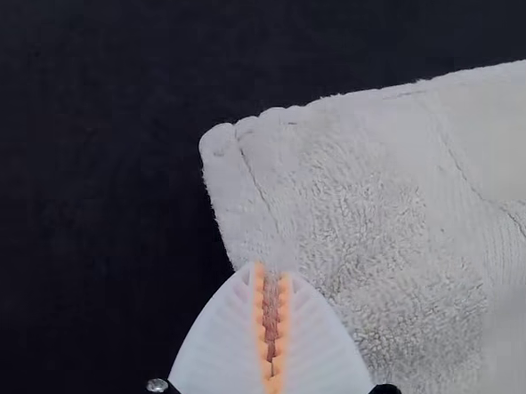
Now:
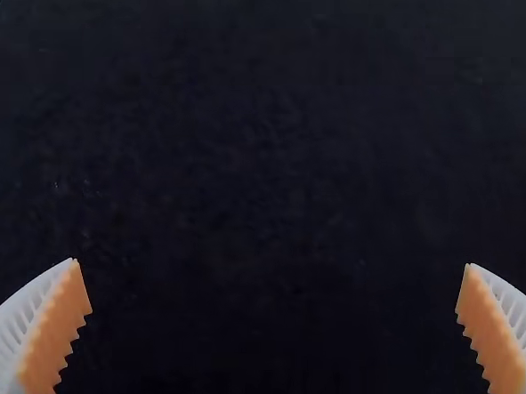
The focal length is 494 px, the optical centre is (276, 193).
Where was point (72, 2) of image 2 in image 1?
out of view
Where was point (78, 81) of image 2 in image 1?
out of view
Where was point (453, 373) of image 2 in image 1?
out of view
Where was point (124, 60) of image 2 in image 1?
out of view
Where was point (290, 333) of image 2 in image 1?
out of view
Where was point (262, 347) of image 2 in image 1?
out of view
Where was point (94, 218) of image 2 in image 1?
out of view
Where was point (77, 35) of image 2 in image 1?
out of view
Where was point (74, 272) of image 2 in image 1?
on the gripper
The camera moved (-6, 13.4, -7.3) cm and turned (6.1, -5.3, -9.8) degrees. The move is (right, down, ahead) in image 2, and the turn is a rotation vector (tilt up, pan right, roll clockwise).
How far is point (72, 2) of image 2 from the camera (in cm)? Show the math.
Match in image 1: out of view, so can't triangulate
Depth by eye ≈ 22.7 cm
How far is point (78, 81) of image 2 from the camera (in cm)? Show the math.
Match in image 1: out of view, so can't triangulate
Depth by eye ≈ 19.9 cm
